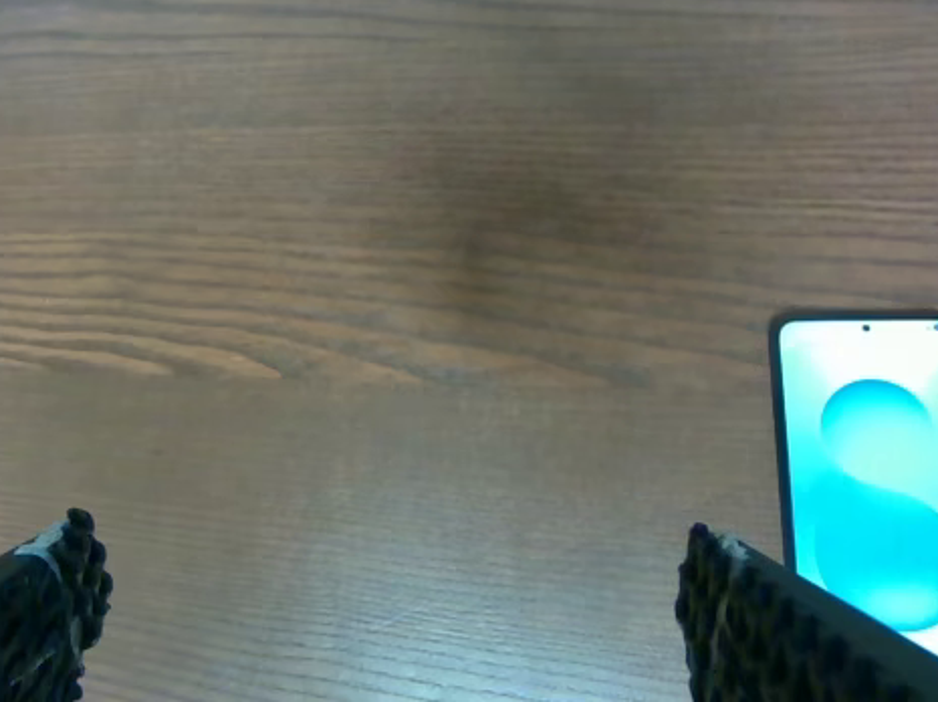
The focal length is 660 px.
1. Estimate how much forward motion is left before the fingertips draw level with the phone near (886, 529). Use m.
0.136
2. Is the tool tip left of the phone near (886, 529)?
Yes.
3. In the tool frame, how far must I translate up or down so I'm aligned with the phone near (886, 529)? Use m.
down: 0.116
